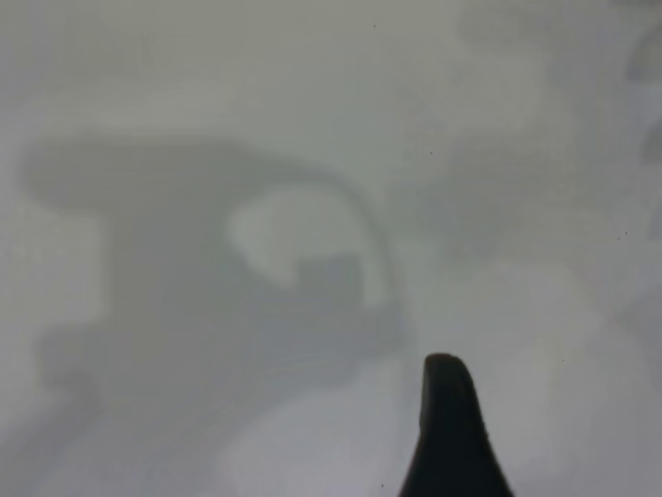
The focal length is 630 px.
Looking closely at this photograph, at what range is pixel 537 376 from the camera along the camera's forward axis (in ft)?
1.030

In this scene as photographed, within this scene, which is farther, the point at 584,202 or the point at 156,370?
the point at 584,202

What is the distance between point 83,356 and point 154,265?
0.151 ft

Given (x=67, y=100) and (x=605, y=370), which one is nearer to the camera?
(x=67, y=100)

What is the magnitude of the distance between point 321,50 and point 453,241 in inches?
4.15

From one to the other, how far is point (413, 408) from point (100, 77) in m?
0.208

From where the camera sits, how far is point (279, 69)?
27.3 cm

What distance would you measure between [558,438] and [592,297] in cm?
7.2

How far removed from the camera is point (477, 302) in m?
0.303

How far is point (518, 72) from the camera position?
30.2cm

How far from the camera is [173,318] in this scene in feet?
0.878

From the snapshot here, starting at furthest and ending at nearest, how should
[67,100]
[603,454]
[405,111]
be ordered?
1. [603,454]
2. [405,111]
3. [67,100]

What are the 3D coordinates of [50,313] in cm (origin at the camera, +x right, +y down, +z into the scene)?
(-11.5, 2.3, 25.5)

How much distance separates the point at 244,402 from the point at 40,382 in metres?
0.082

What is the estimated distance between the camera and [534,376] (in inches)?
12.35

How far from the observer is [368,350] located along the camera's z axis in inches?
11.44

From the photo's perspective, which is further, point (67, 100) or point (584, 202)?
point (584, 202)

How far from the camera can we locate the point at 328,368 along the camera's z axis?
0.286 m

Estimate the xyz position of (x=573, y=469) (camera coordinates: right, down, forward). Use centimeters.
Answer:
(11.9, 10.8, 32.3)

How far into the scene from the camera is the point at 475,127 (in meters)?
0.297

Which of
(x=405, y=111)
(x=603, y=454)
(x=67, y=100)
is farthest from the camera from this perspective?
(x=603, y=454)

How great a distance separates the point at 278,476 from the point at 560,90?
0.734 ft

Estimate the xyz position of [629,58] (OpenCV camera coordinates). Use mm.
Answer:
(144, -98, 316)
